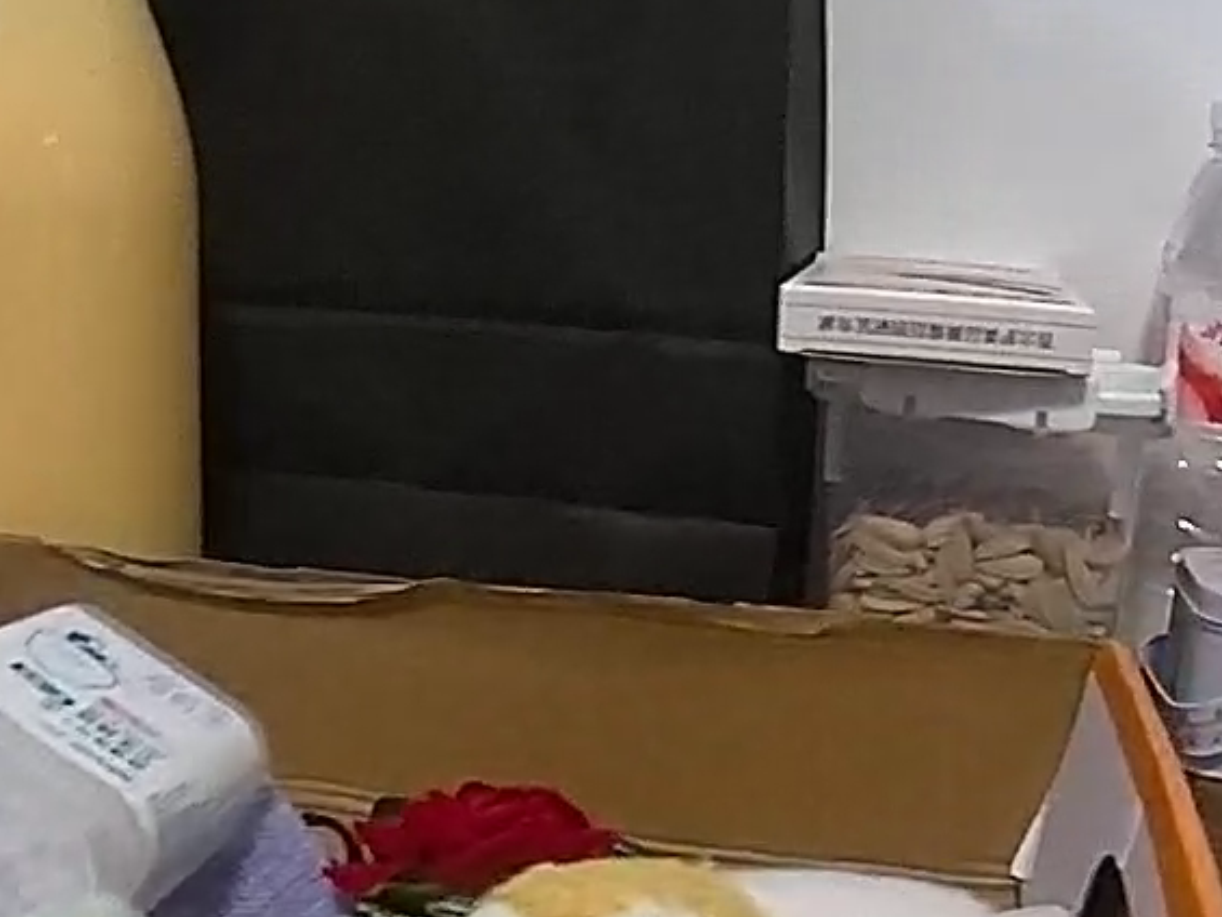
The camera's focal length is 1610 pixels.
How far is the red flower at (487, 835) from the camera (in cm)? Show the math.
Real span ≈ 5.1 cm
Opposite edges: (338, 866), (586, 816)
Apparent span = √((586 - 338)² + (866 - 816)²) = 253 px
Depth = focal length × real span / apparent span = 1610 × 5.1 / 253 = 32.5 cm
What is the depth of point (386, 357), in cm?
57.5
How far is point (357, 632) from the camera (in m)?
0.437
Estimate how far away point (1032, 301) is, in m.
0.460
